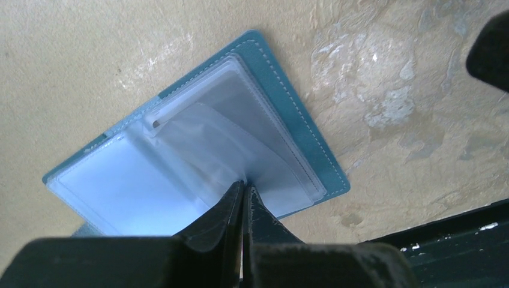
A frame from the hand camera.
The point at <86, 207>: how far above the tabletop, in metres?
0.000 meters.
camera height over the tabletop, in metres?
0.125 meters.
